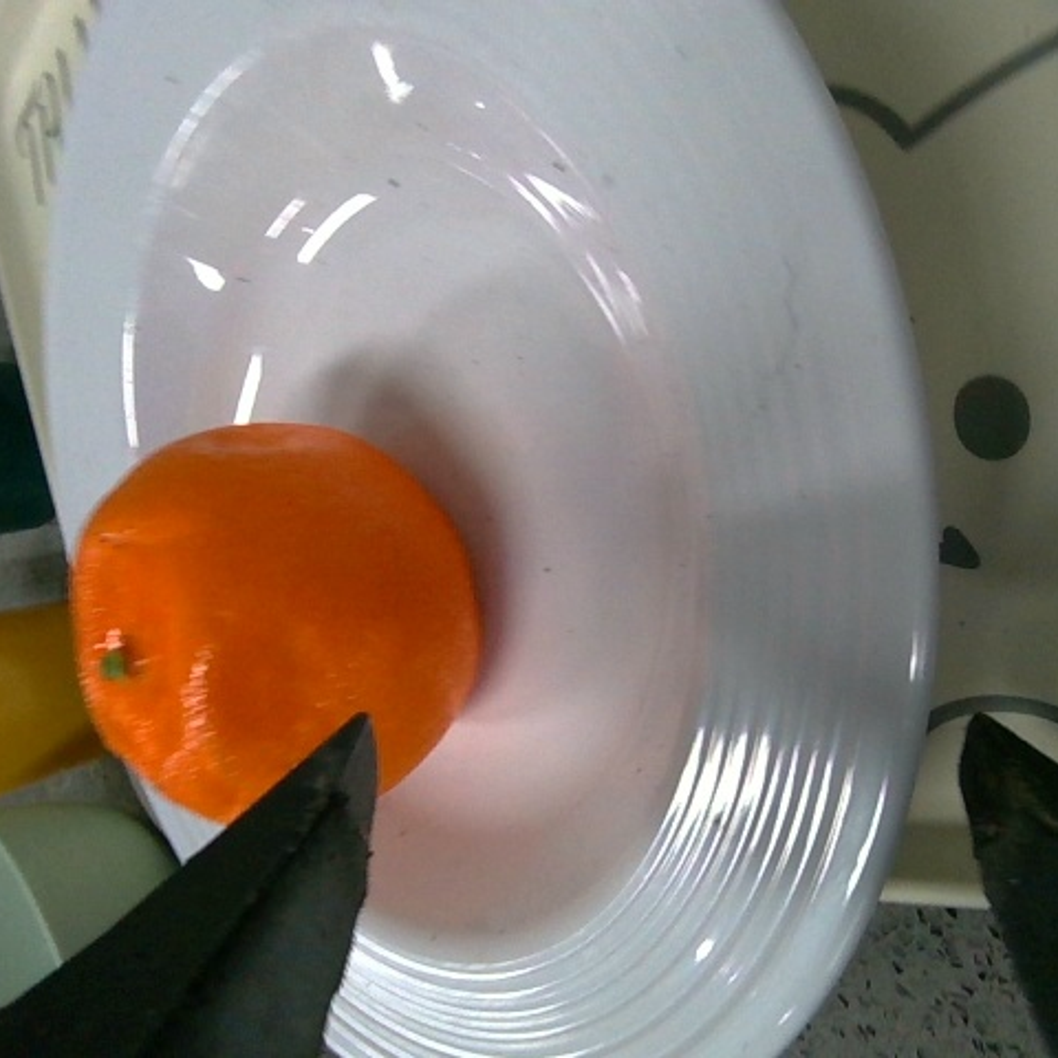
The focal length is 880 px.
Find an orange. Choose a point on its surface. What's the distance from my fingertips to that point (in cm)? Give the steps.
Where the fingertips would meet: pixel (647, 737), depth ~ 10.0 cm
Orange: pixel (276, 585), depth ~ 13.6 cm
Forward = object depth - fingertip depth = 13.6 - 10.0 = 3.6 cm
Right of the fingertips ~ -5.5 cm
Down from the fingertips ~ -1.5 cm
Straight-line distance = sqrt(forward**2 + right**2 + down**2) = sqrt(3.6**2 + (-5.5)**2 + (-1.5)**2) = 6.7 cm
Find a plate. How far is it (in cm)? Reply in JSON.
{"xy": [556, 252], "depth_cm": 14.5}
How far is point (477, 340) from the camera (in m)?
0.165
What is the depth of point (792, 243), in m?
0.093
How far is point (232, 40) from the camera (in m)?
0.151
